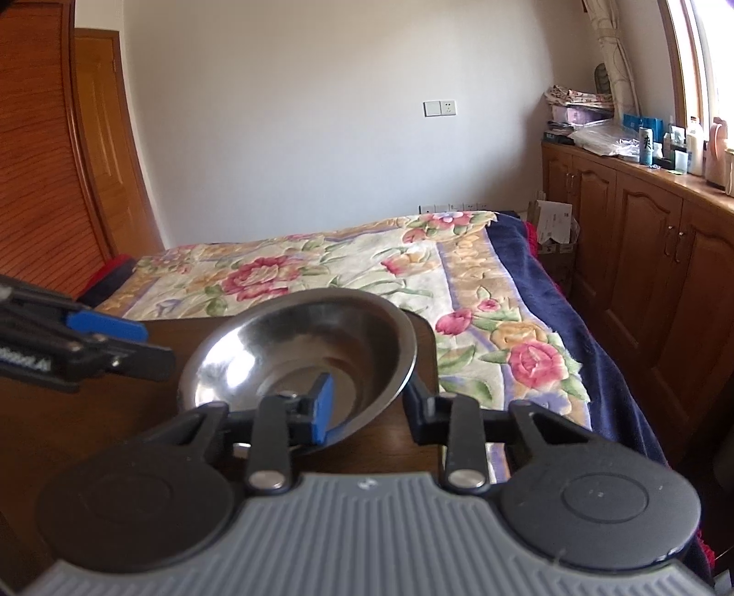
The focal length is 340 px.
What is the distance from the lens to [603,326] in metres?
1.206

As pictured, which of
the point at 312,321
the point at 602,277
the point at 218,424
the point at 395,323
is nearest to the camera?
the point at 218,424

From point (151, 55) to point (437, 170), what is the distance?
78.98 inches

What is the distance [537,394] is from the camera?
471 millimetres

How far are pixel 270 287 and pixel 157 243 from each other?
162.6cm

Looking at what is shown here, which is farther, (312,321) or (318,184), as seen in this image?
(318,184)

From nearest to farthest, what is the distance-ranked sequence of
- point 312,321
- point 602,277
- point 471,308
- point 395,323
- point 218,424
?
1. point 218,424
2. point 395,323
3. point 312,321
4. point 471,308
5. point 602,277

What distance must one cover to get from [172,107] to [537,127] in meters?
2.180

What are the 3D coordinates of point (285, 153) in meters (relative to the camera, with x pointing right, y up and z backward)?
(-0.479, 0.848, -1.756)

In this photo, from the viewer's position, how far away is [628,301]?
999 millimetres

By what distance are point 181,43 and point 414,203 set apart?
1801 mm

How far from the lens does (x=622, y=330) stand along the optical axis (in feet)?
3.446

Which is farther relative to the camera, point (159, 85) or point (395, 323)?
point (159, 85)

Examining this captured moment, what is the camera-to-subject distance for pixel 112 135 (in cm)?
146.9

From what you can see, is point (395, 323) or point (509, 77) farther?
point (509, 77)

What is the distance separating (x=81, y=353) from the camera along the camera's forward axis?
0.382ft

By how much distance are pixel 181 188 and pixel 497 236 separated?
6.326ft

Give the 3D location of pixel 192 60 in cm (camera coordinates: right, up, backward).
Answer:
(-106.2, 145.9, -144.3)

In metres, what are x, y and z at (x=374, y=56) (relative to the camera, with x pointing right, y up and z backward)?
(0.025, 1.301, -1.444)

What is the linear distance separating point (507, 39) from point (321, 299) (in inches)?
76.99

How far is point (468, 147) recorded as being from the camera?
1662 millimetres

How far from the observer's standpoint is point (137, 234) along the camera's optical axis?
1.810 m

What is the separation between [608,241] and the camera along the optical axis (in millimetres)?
1111
